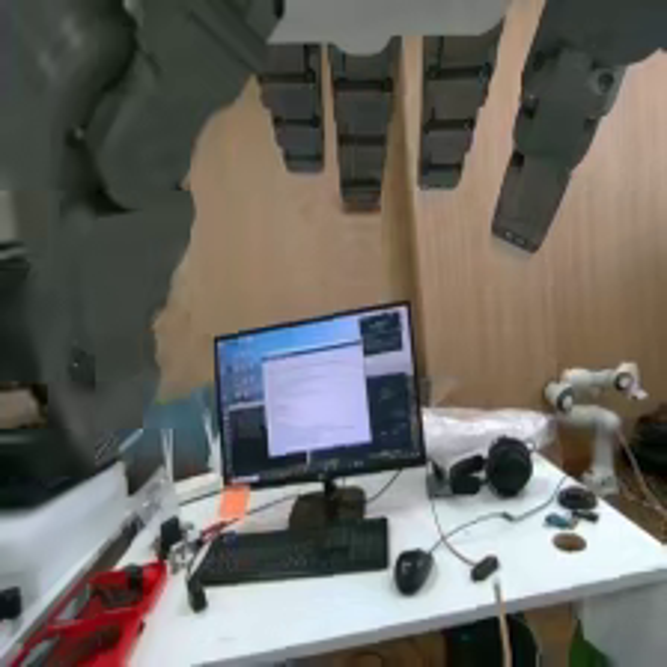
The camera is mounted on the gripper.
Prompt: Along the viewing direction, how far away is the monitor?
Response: Its depth is about 108.5 centimeters.

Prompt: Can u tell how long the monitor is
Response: It measures roughly 52.9 centimeters.

